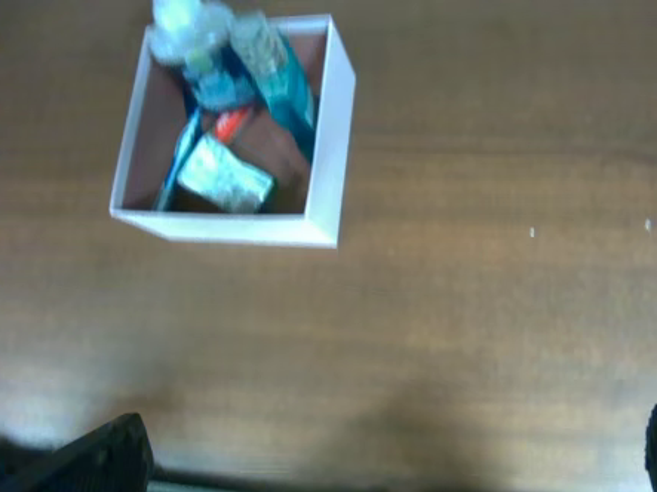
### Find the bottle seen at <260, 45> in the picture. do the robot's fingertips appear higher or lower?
The robot's fingertips are lower in the picture.

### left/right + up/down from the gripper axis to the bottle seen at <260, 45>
8.8 centimetres left and 7.3 centimetres up to line up with the bottle seen at <260, 45>.

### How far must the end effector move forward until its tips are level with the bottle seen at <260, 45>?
About 30.6 centimetres, forward only.

